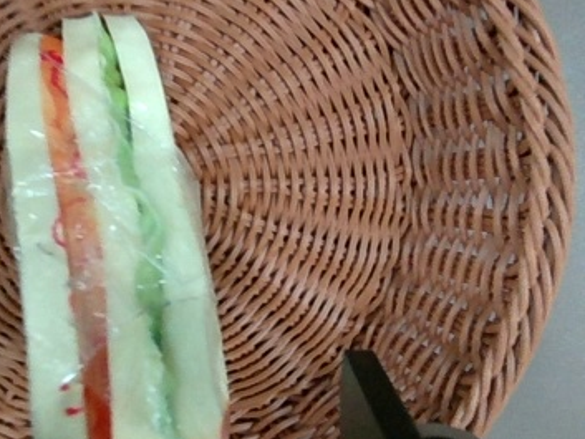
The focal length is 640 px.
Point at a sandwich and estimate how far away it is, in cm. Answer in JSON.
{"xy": [111, 279], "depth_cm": 16.7}
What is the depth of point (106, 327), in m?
0.160
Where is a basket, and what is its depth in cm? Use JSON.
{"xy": [385, 80], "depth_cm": 24.8}
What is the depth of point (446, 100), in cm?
22.7
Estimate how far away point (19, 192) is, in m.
0.183
